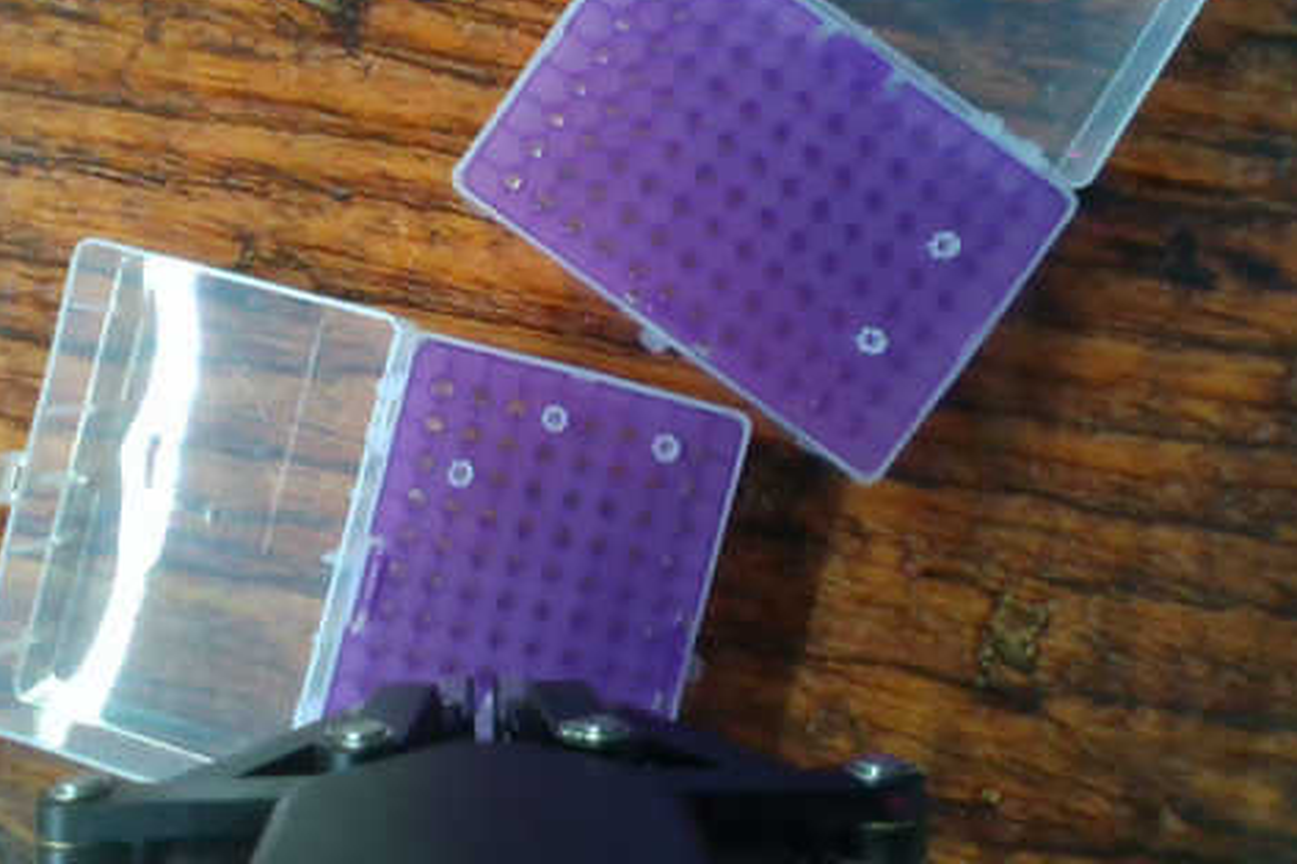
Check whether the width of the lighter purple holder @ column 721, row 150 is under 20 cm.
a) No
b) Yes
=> b) Yes
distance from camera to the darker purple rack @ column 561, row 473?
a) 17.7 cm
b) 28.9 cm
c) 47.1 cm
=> b) 28.9 cm
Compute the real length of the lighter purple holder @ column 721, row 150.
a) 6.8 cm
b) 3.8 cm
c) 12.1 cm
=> c) 12.1 cm
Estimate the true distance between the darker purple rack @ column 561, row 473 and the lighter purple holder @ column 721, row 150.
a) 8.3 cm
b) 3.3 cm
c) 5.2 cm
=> a) 8.3 cm
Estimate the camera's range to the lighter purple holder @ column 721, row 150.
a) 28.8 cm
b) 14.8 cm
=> a) 28.8 cm
